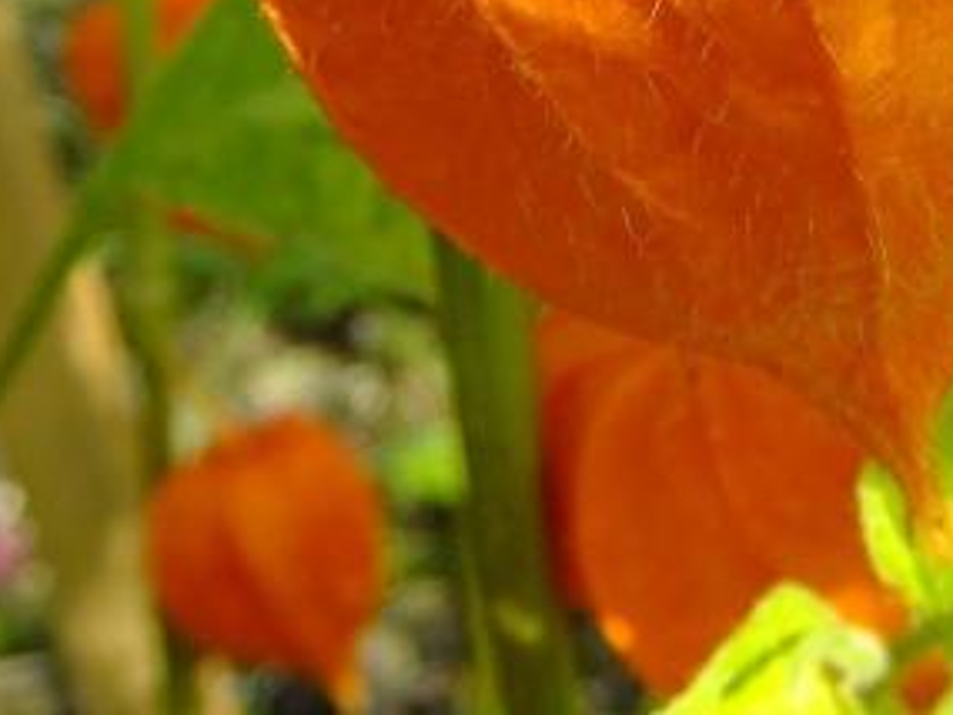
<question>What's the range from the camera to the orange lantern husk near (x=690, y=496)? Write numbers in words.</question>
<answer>twenty-five centimetres</answer>
